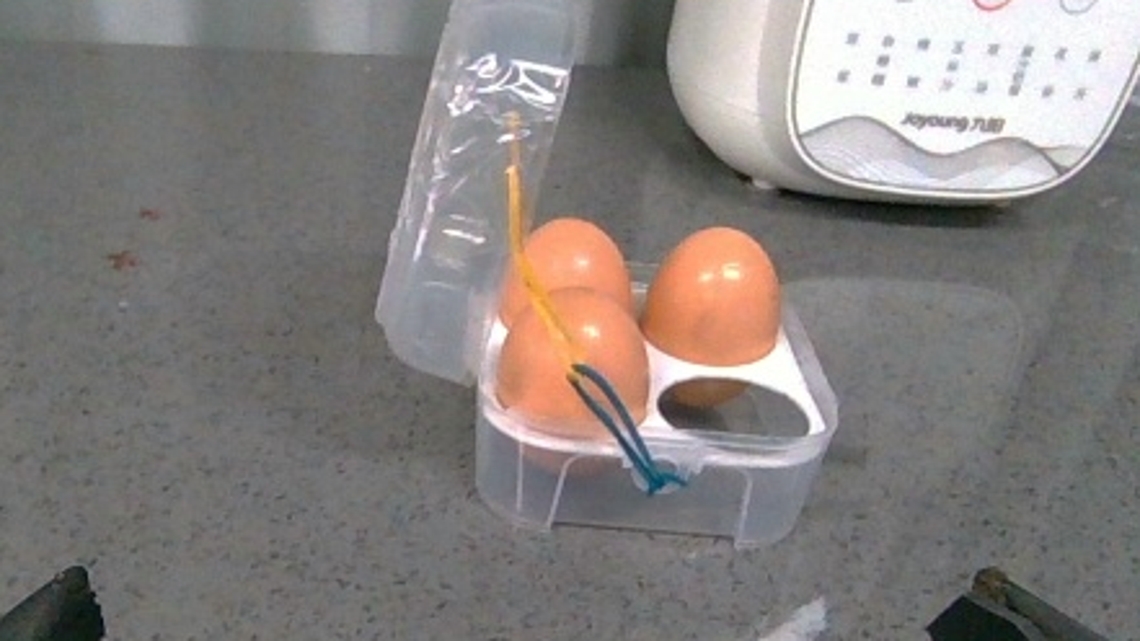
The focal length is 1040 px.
the topmost egg at column 714, row 295 real width (inches): 1.5
